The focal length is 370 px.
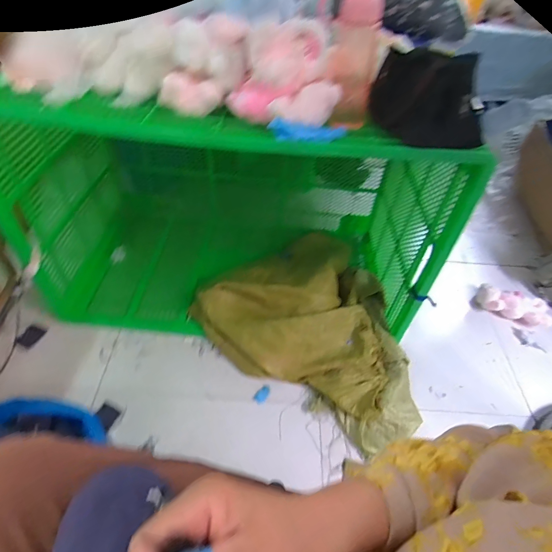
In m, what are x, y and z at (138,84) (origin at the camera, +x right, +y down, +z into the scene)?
(-0.294, -0.411, 0.792)

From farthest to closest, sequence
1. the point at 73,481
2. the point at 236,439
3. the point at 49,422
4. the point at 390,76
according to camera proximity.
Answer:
the point at 236,439 → the point at 49,422 → the point at 390,76 → the point at 73,481

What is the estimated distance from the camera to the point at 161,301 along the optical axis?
1193 millimetres

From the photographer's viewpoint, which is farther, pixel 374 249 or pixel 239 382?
pixel 374 249

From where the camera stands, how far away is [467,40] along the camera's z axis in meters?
1.535

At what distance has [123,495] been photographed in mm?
321

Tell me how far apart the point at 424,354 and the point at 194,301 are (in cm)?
74.5

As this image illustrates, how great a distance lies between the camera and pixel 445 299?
4.516 ft

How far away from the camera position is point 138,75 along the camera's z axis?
78.9 cm

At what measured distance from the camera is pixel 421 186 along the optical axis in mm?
990

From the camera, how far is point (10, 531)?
1.019ft

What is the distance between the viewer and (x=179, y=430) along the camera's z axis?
97.9 centimetres

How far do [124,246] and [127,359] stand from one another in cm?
47.6

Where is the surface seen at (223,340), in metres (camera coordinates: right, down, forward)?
(-0.156, 0.192, 1.094)

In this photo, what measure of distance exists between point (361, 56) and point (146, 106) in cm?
44.2

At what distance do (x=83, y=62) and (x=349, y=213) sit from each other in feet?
3.275

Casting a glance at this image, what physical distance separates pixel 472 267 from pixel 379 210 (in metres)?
0.433

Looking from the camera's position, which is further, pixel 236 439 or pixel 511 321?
pixel 511 321

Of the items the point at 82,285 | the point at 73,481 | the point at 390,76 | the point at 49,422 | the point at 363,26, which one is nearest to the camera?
the point at 73,481

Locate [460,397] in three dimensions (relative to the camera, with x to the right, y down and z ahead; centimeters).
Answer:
(54.0, 35.4, 108.1)

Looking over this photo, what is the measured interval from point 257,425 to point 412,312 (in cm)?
51.3

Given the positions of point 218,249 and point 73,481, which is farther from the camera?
point 218,249

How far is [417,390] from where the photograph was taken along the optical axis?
3.793 ft
